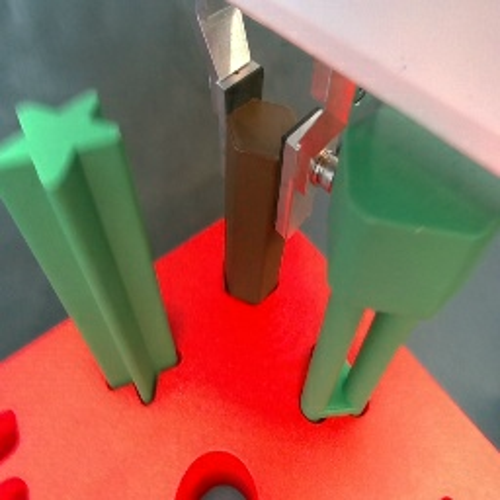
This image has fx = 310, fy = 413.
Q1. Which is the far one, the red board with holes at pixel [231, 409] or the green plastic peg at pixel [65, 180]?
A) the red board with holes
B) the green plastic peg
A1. A

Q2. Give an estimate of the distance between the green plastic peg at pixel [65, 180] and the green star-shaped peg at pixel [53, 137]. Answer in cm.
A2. 1.5 cm

